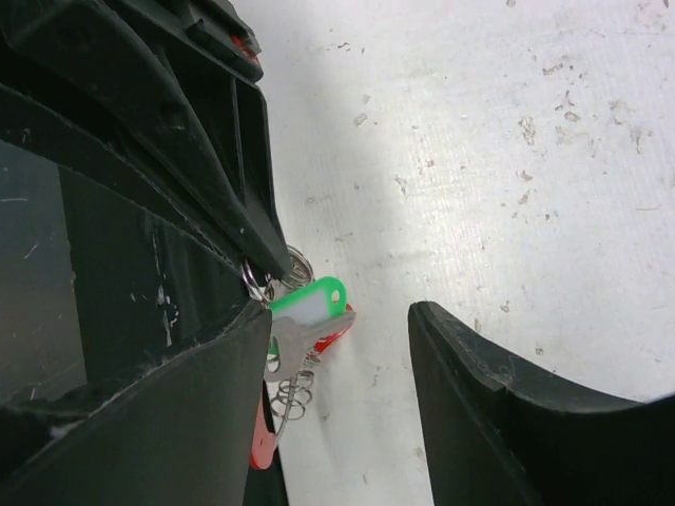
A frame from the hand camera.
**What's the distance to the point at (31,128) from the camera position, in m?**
about 0.127 m

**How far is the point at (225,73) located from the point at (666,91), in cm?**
about 32.1 cm

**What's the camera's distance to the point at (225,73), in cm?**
about 16.5 cm

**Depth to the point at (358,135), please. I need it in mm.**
about 345 mm

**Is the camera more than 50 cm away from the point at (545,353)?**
no

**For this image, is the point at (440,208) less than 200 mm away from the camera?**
no

